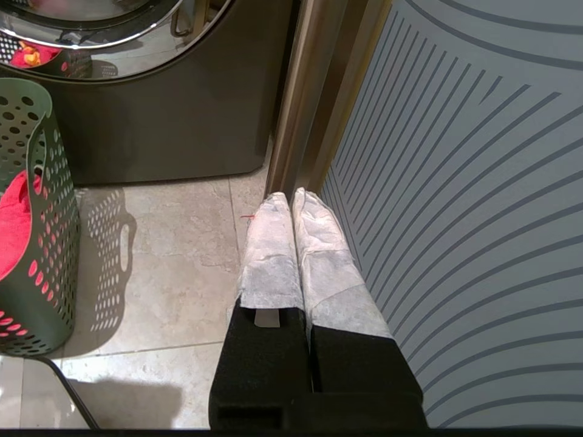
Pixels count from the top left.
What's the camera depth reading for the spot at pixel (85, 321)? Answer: approx. 28.2 inches
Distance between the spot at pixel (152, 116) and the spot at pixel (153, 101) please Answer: approx. 1.6 inches
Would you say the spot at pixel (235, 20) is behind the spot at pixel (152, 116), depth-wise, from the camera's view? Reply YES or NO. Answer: NO
